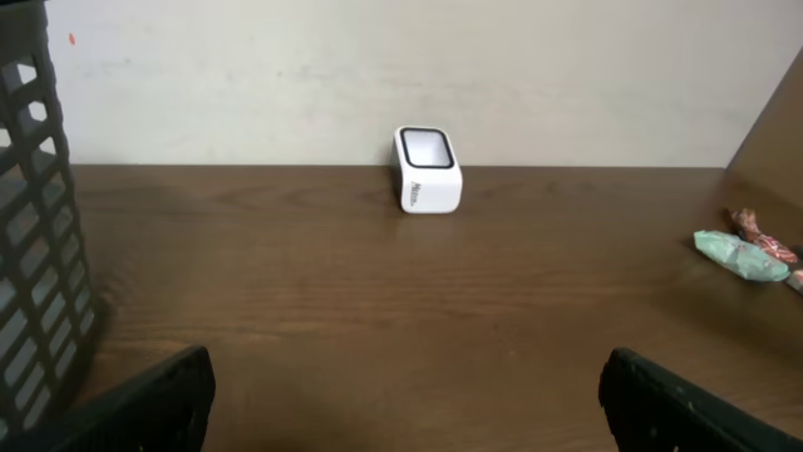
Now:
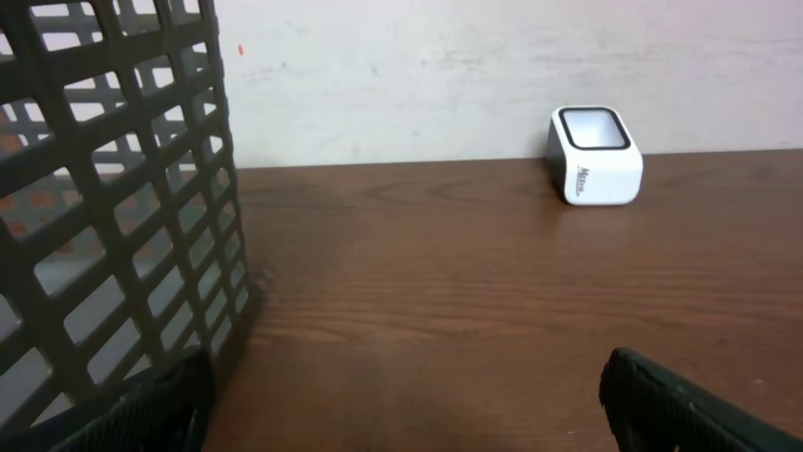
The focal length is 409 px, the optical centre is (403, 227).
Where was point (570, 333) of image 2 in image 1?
[391, 327]
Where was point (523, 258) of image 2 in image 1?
[362, 262]
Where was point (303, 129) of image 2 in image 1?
[152, 128]
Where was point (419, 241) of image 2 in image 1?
[271, 248]
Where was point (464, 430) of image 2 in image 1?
[299, 414]
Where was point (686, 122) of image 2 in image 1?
[503, 142]
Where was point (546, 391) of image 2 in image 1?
[366, 376]
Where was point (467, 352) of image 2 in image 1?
[306, 349]
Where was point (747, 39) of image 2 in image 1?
[542, 82]
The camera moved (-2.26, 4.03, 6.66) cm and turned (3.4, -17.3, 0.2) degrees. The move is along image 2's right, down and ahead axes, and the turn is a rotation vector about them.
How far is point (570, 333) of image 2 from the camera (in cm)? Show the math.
Same point in image 1: (391, 327)
Lens distortion: small
Without the rotation = (391, 327) rotated by (-3.4, 17.3, -0.2) degrees = (519, 358)
Disparity in x = 519 - 570 = -51 px
Pixels from centre = 519 - 403 = 116 px
Depth = (focal length * move right - pixels from centre * move ahead) / disparity = (409 * (-2.26) - 116 * 6.66) / (-51) = (-924.34 - 772.56) / (-51) = -1696.9 / (-51) = 33.3 cm
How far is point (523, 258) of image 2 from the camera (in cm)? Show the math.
Same point in image 1: (362, 262)
Lens distortion: small
Without the rotation = (362, 262) rotated by (-3.4, 17.3, -0.2) degrees = (487, 287)
Disparity in x = 487 - 523 = -36 px
Pixels from centre = 487 - 403 = 84 px
Depth = (focal length * move right - pixels from centre * move ahead) / disparity = (409 * (-2.26) - 84 * 6.66) / (-36) = (-924.34 - 559.44) / (-36) = -1483.78 / (-36) = 41.2 cm
